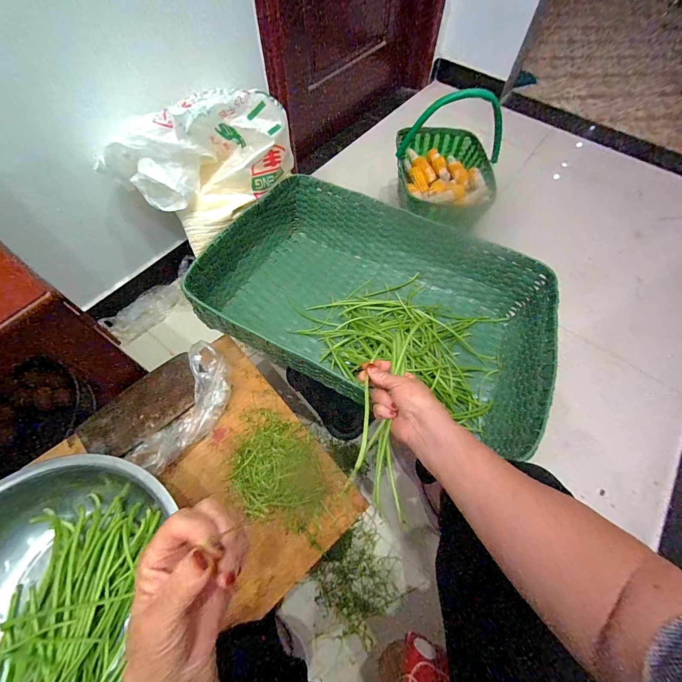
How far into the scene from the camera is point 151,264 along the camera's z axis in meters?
0.90

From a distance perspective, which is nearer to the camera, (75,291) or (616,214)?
(75,291)

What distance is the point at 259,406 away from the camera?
571 millimetres

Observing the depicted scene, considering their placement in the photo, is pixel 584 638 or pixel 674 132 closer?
pixel 584 638

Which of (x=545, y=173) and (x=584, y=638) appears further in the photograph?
(x=545, y=173)

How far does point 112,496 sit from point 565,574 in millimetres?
568

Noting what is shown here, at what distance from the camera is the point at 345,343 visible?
650mm

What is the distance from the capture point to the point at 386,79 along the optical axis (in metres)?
1.38

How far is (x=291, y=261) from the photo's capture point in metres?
0.80

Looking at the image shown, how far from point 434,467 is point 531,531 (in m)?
0.09

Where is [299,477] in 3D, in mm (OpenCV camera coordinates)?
(-65, 213, 504)

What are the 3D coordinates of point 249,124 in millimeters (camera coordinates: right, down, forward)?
(-191, -450, 671)

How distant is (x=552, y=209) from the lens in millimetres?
1501

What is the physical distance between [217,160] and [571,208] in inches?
58.83

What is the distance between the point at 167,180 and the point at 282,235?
0.27 m

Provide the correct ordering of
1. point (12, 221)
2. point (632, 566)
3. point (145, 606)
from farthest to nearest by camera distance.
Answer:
point (12, 221)
point (632, 566)
point (145, 606)

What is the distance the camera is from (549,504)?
28.9 cm

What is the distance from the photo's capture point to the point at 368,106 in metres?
1.42

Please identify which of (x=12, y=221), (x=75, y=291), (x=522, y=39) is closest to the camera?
(x=12, y=221)

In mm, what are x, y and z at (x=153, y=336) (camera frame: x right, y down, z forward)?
(-536, -14, 924)

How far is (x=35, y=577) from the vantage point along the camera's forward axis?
0.45 m

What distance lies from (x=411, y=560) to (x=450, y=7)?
1.94 meters

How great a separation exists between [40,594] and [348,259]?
782 mm
